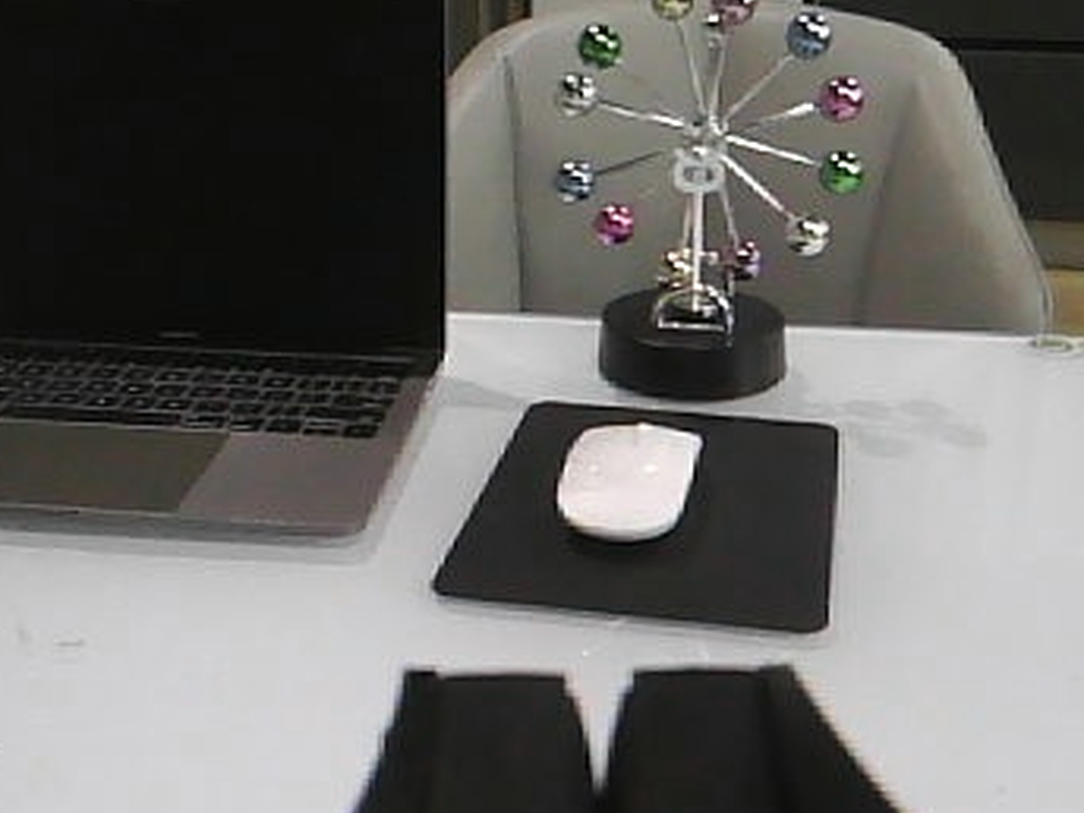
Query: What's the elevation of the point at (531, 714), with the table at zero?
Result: It's 267 mm up.
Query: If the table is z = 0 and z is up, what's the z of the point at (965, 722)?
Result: Its height is 0 mm.
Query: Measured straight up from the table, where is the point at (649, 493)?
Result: Its height is 23 mm.
